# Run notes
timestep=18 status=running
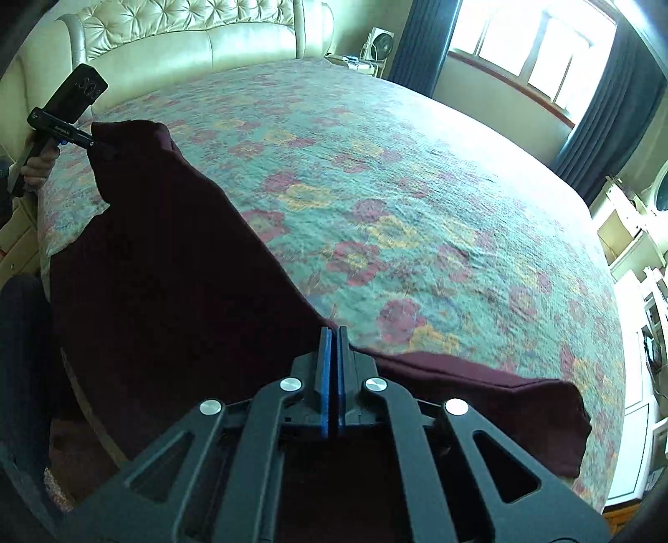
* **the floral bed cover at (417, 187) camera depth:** 46.3 cm.
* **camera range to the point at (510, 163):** 71.4 cm.
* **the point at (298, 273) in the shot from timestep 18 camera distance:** 30.1 cm.
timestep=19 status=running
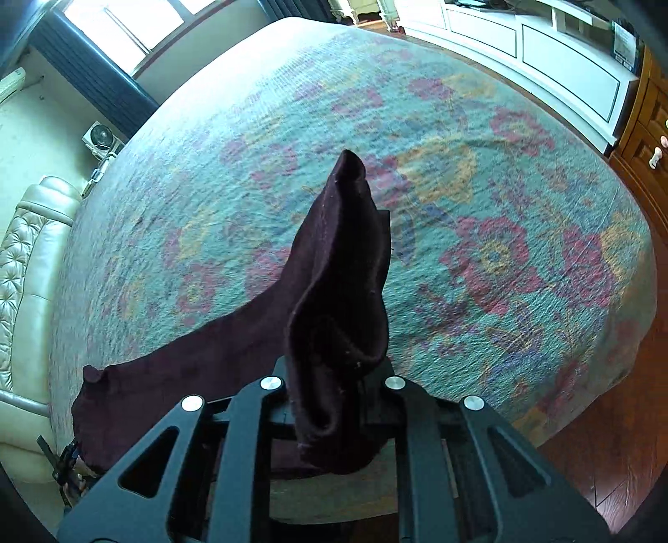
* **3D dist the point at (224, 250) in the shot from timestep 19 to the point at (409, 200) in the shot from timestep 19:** 20.4 cm.
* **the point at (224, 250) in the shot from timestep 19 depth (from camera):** 26.9 cm.
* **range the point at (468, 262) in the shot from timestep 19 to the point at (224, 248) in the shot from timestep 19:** 24.8 cm.
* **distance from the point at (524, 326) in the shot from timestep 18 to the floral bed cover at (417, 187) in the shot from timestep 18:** 32.0 cm.
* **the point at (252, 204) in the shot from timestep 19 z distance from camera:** 27.9 cm.
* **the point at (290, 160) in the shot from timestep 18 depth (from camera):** 43.0 cm.
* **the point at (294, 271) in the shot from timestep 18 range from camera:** 30.1 cm.
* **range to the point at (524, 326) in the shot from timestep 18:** 31.2 cm.
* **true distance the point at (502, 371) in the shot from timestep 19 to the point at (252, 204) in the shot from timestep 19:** 29.4 cm.
